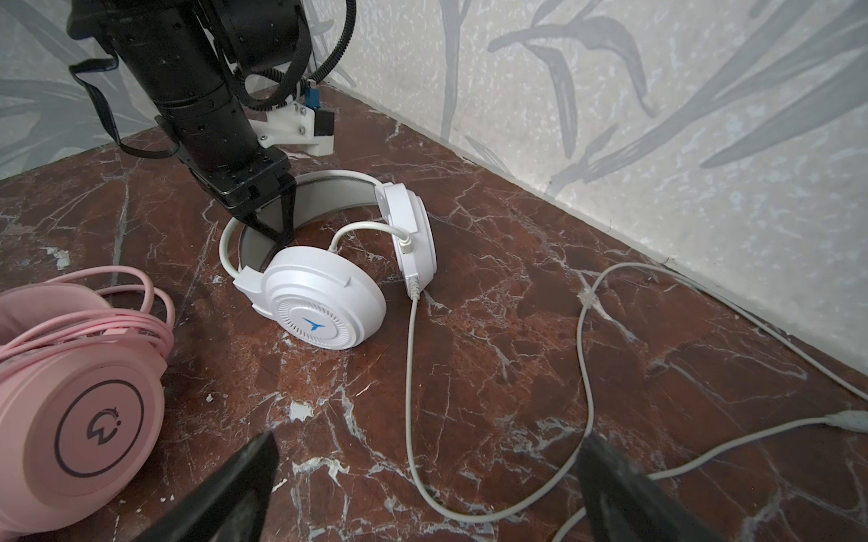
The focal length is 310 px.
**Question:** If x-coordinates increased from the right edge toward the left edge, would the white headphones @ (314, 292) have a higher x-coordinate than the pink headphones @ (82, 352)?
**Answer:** no

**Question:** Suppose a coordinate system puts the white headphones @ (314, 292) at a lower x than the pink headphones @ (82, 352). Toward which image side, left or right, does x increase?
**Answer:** left

